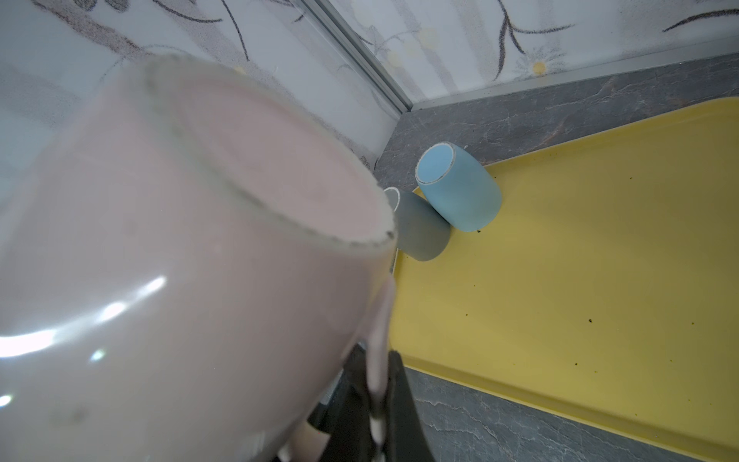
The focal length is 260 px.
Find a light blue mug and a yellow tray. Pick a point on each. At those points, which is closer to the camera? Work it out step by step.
Light blue mug: at (460, 188), depth ≈ 30.9 cm
Yellow tray: at (573, 310), depth ≈ 25.3 cm
Comparison: 25.3 < 30.9
Closer: yellow tray
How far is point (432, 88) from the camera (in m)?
0.575
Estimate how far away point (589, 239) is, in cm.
26.6
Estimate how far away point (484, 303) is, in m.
0.313
